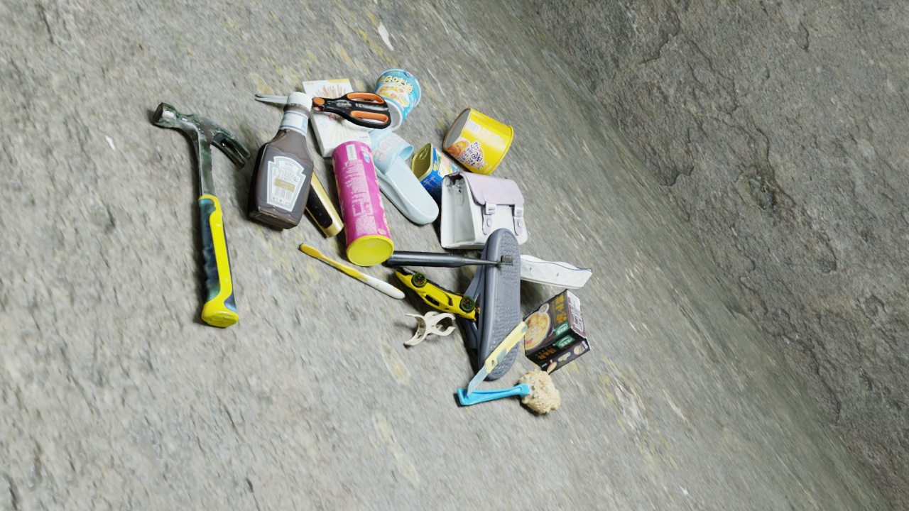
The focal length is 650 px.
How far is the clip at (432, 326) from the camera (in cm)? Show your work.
Edges: (404, 344), (454, 316)
Actual span parallel to the image plane ≈ 8.9 cm
Span in the image = √((454 - 404)² + (344 - 316)²) = 57 px
Depth = focal length · actual span / span in the image = 650 · 8.9 / 57 = 101.5 cm
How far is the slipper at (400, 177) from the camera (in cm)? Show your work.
Edges: (380, 129), (420, 225)
Actual span parallel to the image plane ≈ 18.9 cm
Span in the image = √((420 - 380)² + (225 - 129)²) = 104 px
Depth = focal length · actual span / span in the image = 650 · 18.9 / 104 = 118.1 cm
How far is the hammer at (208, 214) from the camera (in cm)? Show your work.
Edges: (167, 103), (224, 327)
Actual span parallel to the image plane ≈ 29.3 cm
Span in the image = √((224 - 167)² + (327 - 103)²) = 231 px
Depth = focal length · actual span / span in the image = 650 · 29.3 / 231 = 82.4 cm
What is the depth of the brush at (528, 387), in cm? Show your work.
Edges: (461, 404), (553, 380)
Actual span parallel to the image plane ≈ 15.7 cm
Span in the image = √((553 - 461)² + (404 - 380)²) = 95 px
Depth = focal length · actual span / span in the image = 650 · 15.7 / 95 = 107.4 cm
